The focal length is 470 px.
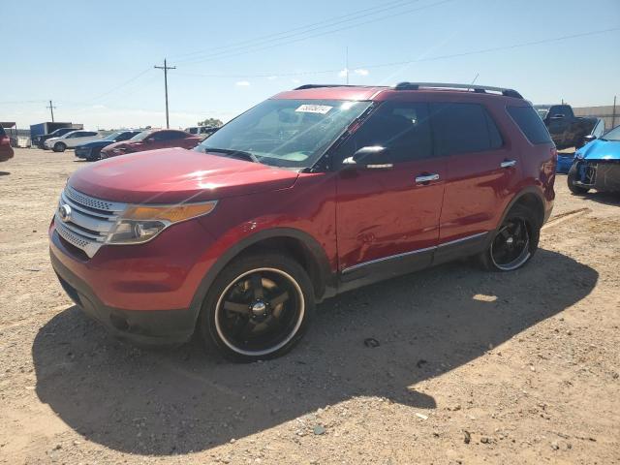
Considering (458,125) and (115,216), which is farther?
(458,125)

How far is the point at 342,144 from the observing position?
3400 millimetres

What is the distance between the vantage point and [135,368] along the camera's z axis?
3.09 meters

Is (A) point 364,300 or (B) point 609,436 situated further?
(A) point 364,300

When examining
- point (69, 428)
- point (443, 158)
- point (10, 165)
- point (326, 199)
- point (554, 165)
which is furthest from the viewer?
point (10, 165)

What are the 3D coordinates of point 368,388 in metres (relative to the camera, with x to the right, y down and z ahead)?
(0.37, 0.98, 2.95)

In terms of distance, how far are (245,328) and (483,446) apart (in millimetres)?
1602

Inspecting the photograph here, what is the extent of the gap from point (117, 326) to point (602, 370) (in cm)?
321

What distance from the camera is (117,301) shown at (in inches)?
106

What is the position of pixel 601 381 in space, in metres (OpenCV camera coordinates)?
(1.93, 0.99, 3.11)

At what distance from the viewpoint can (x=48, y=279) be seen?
457 cm

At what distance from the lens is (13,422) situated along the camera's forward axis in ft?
8.41

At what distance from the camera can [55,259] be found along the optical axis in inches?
125

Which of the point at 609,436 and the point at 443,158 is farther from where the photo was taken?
the point at 443,158

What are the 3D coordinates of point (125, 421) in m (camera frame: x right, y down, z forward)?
(-1.02, 1.04, 2.58)

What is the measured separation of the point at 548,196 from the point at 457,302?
1.92 metres

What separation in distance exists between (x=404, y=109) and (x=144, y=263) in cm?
242

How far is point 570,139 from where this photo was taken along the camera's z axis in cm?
1742

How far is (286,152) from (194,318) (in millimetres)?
1394

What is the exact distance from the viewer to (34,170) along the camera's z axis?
16.0 m

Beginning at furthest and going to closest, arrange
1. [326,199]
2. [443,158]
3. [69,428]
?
1. [443,158]
2. [326,199]
3. [69,428]

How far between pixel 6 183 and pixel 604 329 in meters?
13.1

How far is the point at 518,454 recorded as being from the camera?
243 cm
